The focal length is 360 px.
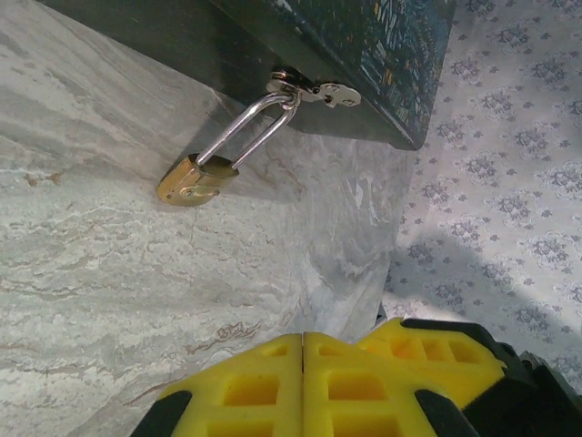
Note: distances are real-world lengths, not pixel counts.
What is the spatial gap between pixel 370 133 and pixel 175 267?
0.126 m

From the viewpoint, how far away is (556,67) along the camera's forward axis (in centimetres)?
58.2

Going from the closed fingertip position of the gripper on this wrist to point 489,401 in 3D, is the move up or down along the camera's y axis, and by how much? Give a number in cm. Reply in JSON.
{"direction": "down", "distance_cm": 3.5}

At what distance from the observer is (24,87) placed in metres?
0.112

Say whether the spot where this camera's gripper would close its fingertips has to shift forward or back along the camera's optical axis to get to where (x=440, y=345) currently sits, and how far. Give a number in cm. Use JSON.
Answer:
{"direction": "forward", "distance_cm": 4.5}

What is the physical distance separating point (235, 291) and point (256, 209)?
0.183 ft

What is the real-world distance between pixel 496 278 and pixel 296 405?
65.3 cm

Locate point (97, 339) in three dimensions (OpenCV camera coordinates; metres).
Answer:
(-0.086, 0.052, 0.154)

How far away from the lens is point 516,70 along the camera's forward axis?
609 millimetres

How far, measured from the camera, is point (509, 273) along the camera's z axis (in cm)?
60.0

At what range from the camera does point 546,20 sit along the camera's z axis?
0.592 metres

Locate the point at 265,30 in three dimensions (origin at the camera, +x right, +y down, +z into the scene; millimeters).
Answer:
(-7, -47, 89)

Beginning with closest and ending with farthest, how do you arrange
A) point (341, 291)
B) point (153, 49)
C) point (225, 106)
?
point (153, 49), point (225, 106), point (341, 291)

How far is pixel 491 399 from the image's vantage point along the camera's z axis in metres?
0.135

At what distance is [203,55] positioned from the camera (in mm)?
127

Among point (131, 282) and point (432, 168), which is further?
point (432, 168)

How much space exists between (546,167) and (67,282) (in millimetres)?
681

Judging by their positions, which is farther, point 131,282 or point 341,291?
point 341,291

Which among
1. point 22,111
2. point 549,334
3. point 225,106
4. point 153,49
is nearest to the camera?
point 22,111

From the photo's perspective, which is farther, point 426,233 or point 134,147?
point 426,233

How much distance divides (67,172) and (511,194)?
0.657 meters

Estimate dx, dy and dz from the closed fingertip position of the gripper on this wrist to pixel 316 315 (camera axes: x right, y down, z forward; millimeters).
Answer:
(21, 65, 278)

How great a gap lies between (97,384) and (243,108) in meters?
0.155

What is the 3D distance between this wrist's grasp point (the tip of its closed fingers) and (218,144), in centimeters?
8.9

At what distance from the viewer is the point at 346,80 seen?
118 mm

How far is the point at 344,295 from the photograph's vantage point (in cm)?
43.0

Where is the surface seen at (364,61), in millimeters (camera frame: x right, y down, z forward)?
(23, -54, 121)
